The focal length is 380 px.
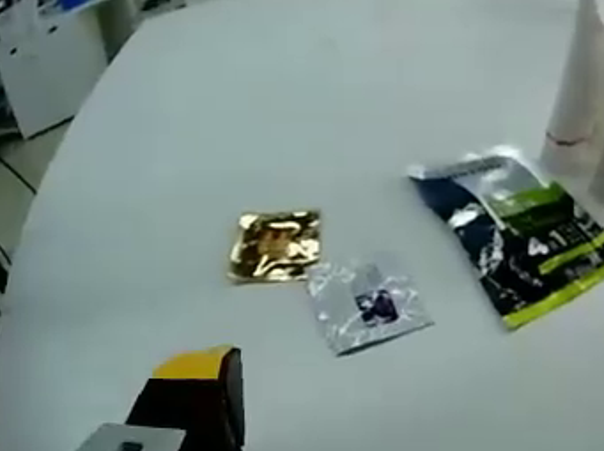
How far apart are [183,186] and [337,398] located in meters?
0.231

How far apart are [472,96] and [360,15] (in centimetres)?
38.0

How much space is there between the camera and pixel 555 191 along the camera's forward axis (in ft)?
0.822

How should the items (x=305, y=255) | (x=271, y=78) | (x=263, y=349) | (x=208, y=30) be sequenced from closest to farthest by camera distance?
1. (x=263, y=349)
2. (x=305, y=255)
3. (x=271, y=78)
4. (x=208, y=30)

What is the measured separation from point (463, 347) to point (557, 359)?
0.058 meters

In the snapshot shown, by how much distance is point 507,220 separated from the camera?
0.795 ft

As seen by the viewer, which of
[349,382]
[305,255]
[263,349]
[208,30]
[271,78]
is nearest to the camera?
[349,382]

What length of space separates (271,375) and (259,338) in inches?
1.01

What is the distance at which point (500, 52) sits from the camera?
464 mm

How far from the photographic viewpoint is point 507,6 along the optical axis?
66.1 cm

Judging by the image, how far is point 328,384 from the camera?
197 mm

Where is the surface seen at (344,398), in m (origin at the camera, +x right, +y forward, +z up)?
(0.017, 0.190, -0.094)

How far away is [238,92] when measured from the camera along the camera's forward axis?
45.3 cm

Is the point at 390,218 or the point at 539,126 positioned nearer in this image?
the point at 390,218

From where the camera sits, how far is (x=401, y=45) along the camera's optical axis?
1.656 ft

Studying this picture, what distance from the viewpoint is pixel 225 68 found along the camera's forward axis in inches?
20.34

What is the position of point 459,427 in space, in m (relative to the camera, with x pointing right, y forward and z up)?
(0.072, 0.164, -0.108)

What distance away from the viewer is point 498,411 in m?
0.163

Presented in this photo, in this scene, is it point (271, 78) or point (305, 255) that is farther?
point (271, 78)

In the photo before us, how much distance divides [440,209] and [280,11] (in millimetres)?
653

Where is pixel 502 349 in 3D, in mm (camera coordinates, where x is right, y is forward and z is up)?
(110, 186, -75)

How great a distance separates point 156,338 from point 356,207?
0.178 metres
